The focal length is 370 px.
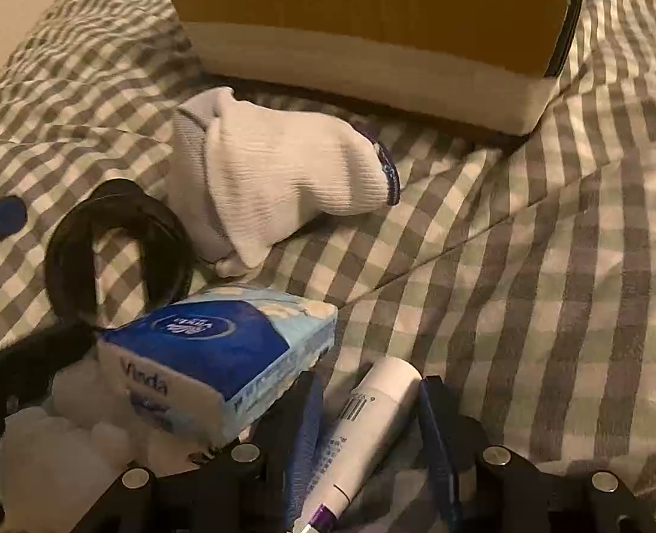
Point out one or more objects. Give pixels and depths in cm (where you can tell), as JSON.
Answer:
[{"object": "blue Vinda tissue pack", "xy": [220, 348], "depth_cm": 9.2}, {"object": "grey-checked duvet", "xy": [640, 259], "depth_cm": 8.1}, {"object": "black ring-shaped band", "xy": [119, 252]}, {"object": "open cardboard box", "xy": [383, 0], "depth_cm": 12.3}, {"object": "white sock", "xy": [274, 174], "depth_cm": 12.6}, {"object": "white tube", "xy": [364, 426], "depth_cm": 10.4}]

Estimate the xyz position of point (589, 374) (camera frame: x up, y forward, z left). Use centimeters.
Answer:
(-2.6, 7.2, -6.4)

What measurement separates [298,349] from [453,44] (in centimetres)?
13.5

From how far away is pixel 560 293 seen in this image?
92mm

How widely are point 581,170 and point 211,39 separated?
21.7cm

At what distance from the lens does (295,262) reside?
0.534 feet

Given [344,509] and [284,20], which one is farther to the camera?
[284,20]

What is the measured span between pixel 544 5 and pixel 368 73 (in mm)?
95

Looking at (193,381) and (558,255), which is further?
(558,255)

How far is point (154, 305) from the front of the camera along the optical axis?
0.153 meters

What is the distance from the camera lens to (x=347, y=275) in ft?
0.511

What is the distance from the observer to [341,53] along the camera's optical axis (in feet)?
0.531

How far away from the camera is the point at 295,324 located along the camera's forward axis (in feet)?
0.375

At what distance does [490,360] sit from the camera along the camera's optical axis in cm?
9.6

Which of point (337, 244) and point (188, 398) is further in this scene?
point (337, 244)

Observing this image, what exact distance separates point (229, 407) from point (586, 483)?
8.3 centimetres

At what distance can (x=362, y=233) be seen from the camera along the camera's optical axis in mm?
158

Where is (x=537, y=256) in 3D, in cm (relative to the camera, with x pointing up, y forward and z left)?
(0.4, 10.8, -6.9)
